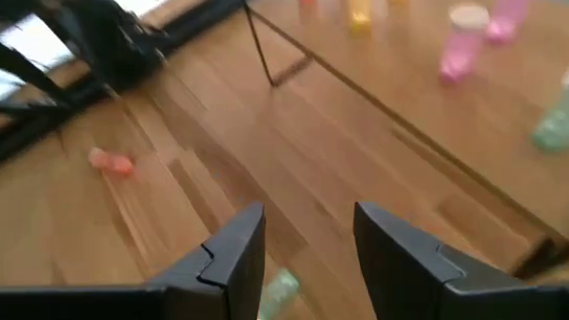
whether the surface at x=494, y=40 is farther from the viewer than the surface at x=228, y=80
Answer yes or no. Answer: No.
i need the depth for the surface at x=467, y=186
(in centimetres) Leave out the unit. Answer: 40.0
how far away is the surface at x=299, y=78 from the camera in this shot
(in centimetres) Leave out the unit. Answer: 54.0
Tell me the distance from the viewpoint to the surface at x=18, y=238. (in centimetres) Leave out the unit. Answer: 48.8
